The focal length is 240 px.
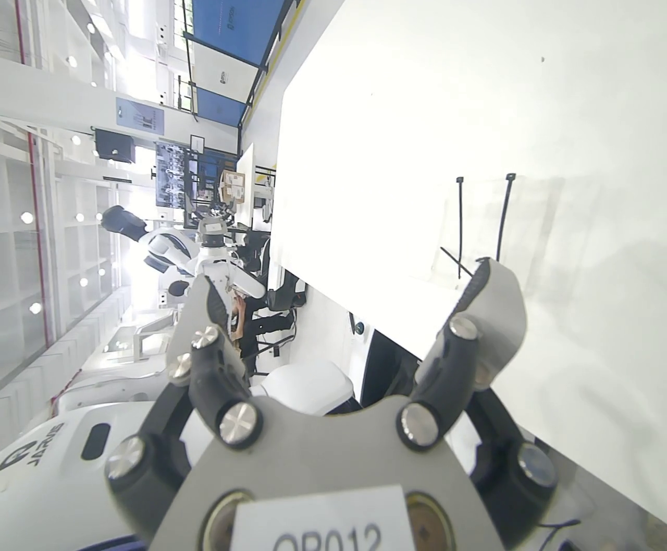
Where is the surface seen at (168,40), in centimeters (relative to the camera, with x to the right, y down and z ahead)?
(-294.3, -354.0, 376.8)

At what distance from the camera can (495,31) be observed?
0.723 feet

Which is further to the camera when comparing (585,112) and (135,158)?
(135,158)

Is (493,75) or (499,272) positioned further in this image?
(493,75)

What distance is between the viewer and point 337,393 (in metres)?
0.532

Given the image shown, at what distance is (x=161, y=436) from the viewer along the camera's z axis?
0.222ft

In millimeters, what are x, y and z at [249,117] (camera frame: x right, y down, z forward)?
(-1920, -2734, 4487)

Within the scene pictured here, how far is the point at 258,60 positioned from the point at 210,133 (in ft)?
6.034

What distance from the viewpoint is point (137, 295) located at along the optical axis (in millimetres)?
4538

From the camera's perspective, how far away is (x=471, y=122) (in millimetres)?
240

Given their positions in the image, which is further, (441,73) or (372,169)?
(372,169)

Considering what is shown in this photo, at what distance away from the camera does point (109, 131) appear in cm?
376.9

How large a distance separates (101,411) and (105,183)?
552.1 centimetres

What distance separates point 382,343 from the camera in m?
0.796

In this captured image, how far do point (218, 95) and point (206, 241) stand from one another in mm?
4646

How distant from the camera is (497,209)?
0.705 feet

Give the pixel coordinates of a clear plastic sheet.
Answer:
(526, 208)

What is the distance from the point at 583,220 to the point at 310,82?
2.156 ft
